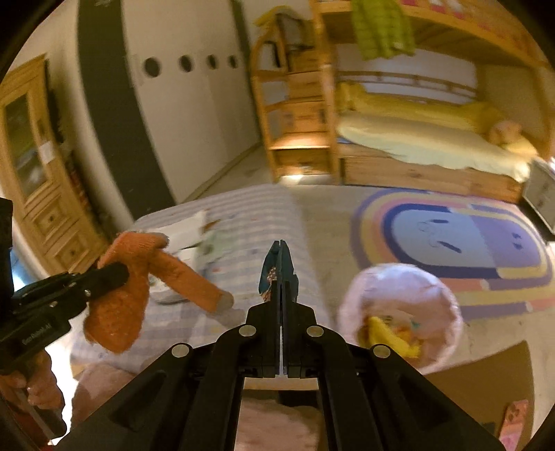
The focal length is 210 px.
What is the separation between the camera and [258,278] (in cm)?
30.7

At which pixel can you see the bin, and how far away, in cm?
[434,284], 39.4 cm

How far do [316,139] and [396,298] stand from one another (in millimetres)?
1232

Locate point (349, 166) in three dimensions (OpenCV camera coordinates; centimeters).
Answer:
(44.0, -44.8, 126.9)

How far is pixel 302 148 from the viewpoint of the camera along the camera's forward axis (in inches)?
52.07

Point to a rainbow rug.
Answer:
(468, 243)

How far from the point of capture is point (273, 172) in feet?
5.04

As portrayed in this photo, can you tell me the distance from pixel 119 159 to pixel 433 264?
170.3cm

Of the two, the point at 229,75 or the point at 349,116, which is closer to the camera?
the point at 349,116

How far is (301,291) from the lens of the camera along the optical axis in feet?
0.95

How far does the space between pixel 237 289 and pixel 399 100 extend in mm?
2480

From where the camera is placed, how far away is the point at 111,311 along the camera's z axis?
0.12m

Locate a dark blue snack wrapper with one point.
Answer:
(269, 274)

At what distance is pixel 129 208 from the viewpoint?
1.06 m

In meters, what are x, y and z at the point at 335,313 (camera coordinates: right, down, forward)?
(0.191, 0.264, 0.689)

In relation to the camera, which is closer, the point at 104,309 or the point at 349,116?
the point at 104,309

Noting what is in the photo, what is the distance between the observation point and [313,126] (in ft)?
4.94

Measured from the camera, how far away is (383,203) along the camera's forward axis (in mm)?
1133

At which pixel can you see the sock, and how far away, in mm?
[139,278], 145 mm

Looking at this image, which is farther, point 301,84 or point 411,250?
point 301,84

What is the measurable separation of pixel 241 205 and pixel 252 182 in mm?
1229
